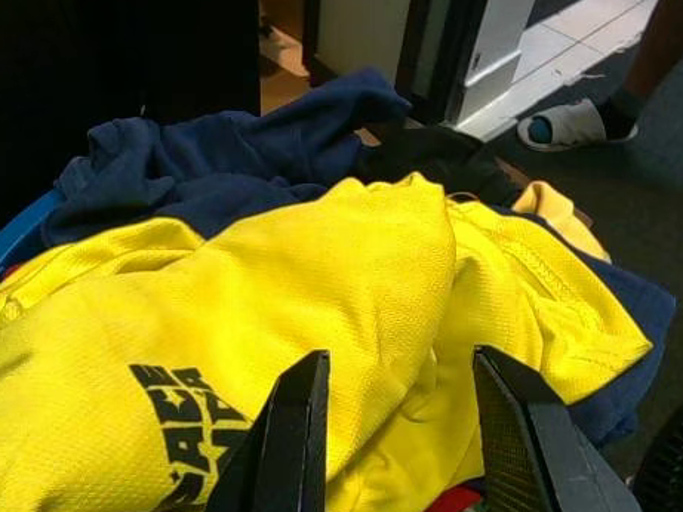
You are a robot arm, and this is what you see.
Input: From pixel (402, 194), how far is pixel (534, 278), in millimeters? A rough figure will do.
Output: About 77 millimeters apart.
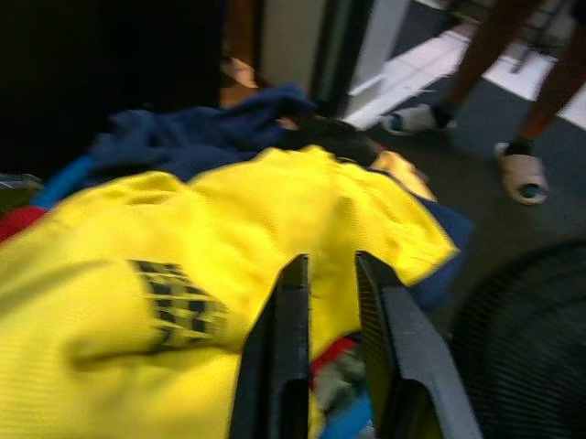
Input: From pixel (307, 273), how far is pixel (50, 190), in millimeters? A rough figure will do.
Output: About 267 millimeters apart.
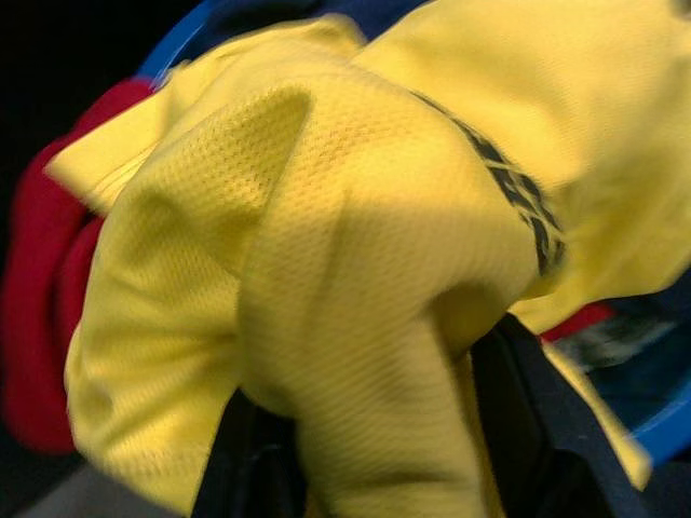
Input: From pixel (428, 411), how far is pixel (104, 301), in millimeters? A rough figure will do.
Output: About 72 millimeters apart.
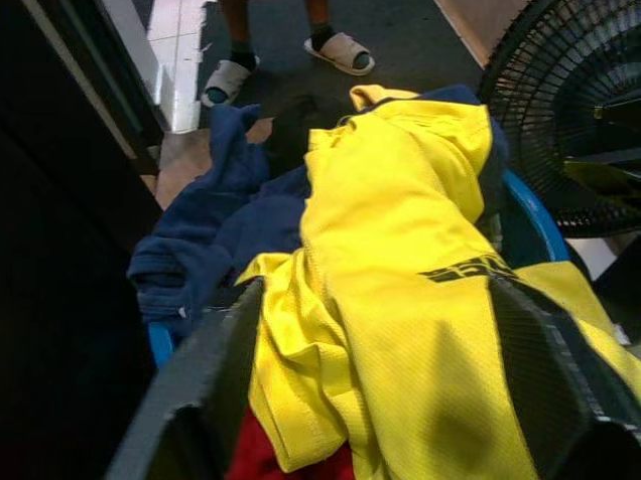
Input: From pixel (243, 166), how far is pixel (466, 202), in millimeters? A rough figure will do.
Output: About 178 millimeters apart.
